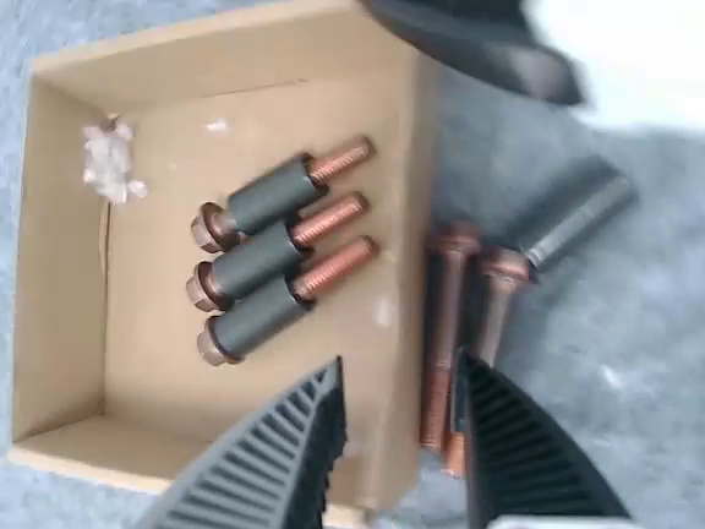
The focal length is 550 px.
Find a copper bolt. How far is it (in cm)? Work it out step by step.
Position in the image: (455, 244)
Opposite edges: (444, 435), (457, 223)
Size in pixels = √((457 − 444)² + (435 − 223)²) = 212 px
True size ≈ 7.1 cm
Distance from the camera = focal length × true size ÷ size in pixels = 550 × 7.1 ÷ 212 = 18.4 cm
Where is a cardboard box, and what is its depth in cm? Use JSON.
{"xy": [229, 92], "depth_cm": 22.2}
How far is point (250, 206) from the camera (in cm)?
20.1
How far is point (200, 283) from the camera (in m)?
0.21
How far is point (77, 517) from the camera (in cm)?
24.9
